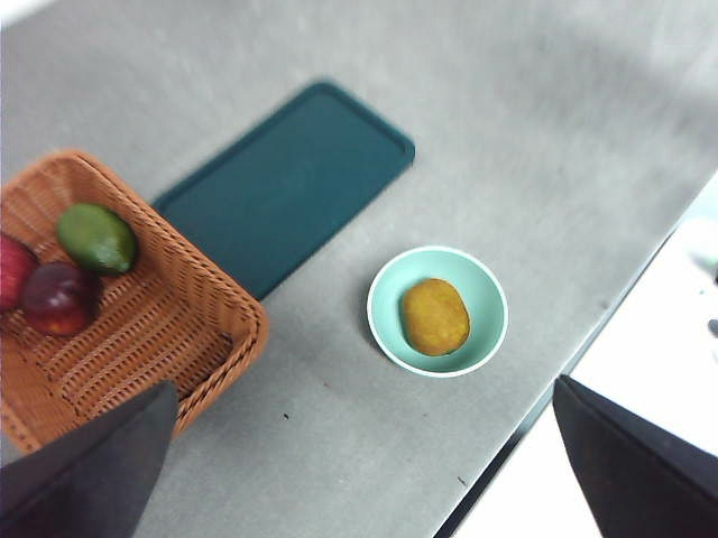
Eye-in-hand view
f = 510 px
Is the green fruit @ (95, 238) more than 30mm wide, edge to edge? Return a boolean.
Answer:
True
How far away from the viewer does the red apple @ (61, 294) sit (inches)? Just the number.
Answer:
16.8
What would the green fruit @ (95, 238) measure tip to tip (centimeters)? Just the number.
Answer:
7.7
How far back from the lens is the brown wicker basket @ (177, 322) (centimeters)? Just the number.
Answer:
47.2
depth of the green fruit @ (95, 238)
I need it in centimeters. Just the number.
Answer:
45.2
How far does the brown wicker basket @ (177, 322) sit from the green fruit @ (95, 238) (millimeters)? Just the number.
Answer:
102
